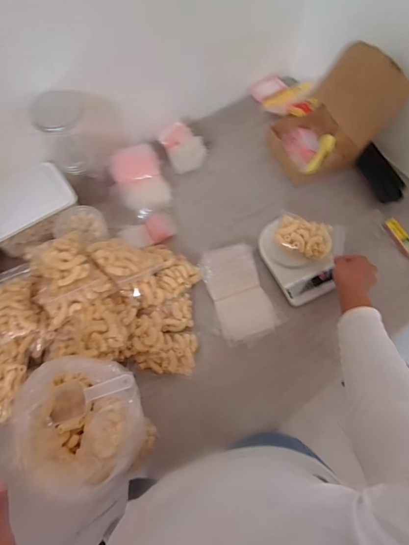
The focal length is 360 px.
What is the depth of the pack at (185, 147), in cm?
84.9
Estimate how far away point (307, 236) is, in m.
0.720
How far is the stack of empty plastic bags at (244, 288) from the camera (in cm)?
72.9
